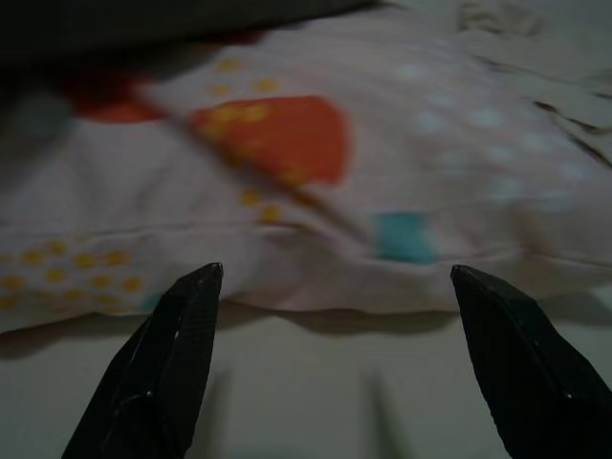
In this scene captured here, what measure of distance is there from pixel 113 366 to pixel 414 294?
0.146 meters

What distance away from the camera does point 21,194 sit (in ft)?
0.535

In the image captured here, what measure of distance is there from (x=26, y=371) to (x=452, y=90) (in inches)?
9.99

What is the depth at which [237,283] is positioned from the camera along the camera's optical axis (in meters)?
0.183

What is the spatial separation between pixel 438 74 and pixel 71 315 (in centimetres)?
22.3

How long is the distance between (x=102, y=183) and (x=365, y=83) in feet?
0.440

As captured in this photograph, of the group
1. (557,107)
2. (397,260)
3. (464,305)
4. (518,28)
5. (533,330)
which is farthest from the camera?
(518,28)

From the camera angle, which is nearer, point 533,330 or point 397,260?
point 533,330

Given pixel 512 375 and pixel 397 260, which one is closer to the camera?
pixel 512 375

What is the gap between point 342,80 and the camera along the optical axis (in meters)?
0.201

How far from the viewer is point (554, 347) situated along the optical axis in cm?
7.3

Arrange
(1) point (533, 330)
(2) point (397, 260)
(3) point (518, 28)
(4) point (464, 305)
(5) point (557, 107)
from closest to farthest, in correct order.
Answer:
(1) point (533, 330) < (4) point (464, 305) < (2) point (397, 260) < (5) point (557, 107) < (3) point (518, 28)

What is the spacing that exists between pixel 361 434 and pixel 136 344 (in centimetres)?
14.0

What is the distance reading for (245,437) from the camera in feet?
0.573

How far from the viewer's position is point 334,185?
17.5cm

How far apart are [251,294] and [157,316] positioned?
112mm

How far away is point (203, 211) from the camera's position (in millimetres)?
173

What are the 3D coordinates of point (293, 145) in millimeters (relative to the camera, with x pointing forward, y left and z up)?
(180, 5, 36)

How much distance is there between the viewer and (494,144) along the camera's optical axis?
0.187 meters

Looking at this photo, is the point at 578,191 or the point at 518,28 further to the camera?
the point at 518,28

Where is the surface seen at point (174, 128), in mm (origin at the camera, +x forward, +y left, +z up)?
(182, 60, 44)

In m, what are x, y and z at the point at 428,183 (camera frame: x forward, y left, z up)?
(0.184, -0.058, 0.020)

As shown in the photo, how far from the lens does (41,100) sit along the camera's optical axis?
0.591 ft
